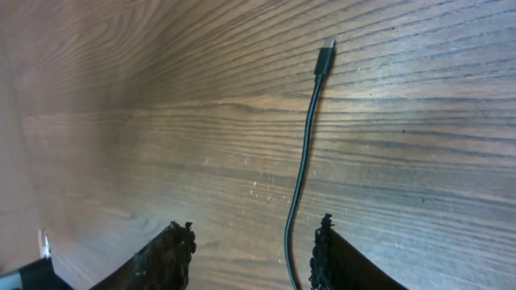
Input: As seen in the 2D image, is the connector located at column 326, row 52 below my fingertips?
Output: no
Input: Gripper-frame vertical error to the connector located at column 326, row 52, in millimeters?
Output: up: 53
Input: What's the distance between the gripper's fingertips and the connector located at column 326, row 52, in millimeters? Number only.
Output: 148
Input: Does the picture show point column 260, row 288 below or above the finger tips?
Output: below
